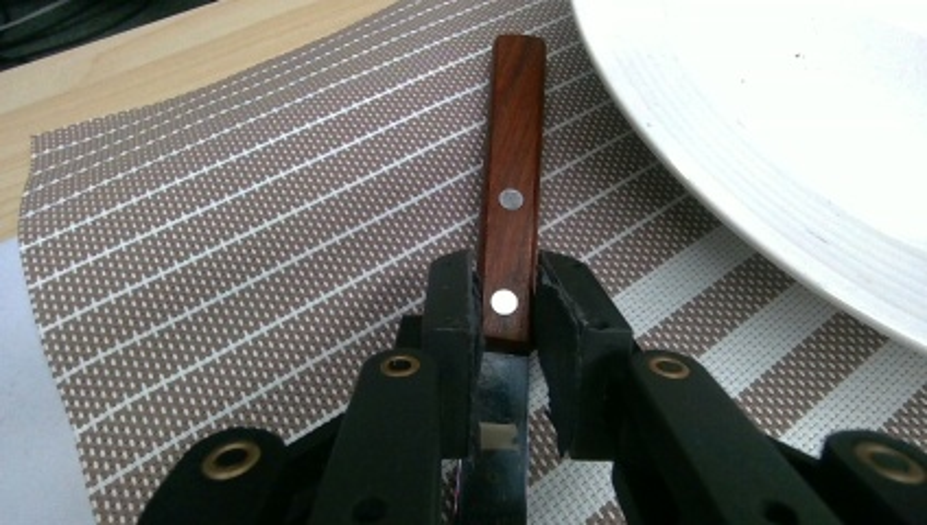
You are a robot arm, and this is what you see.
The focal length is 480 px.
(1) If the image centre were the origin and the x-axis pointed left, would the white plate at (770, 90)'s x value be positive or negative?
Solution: Negative.
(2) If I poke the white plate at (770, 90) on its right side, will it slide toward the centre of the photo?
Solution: Yes.
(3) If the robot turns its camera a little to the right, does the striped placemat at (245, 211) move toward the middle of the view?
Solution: No.
